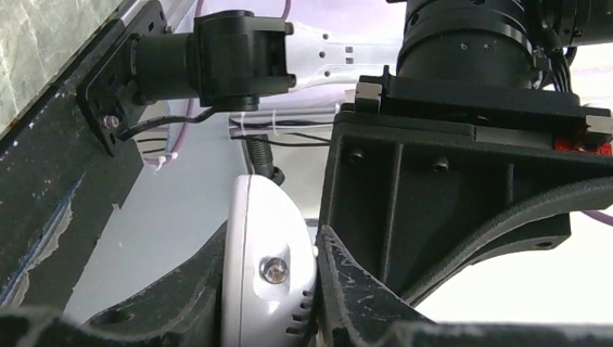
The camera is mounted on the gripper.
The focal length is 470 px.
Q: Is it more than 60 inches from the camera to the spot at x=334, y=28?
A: Nope
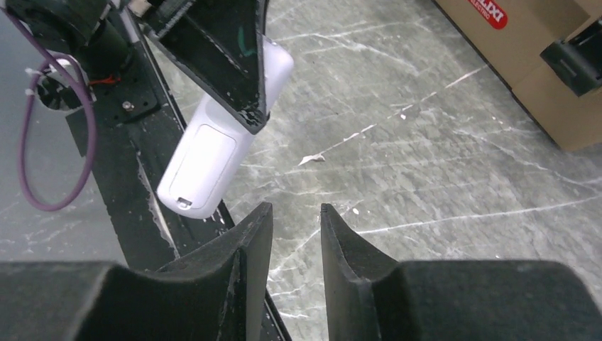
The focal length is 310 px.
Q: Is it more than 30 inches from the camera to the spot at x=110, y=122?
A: Nope
